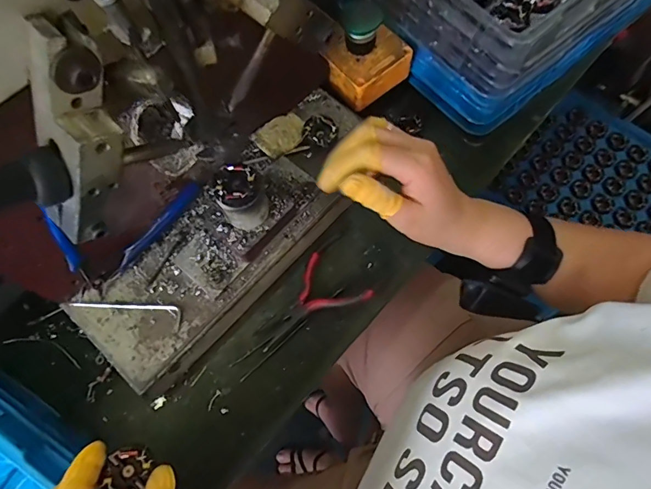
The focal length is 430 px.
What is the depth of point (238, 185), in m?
0.292
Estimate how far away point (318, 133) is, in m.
0.381
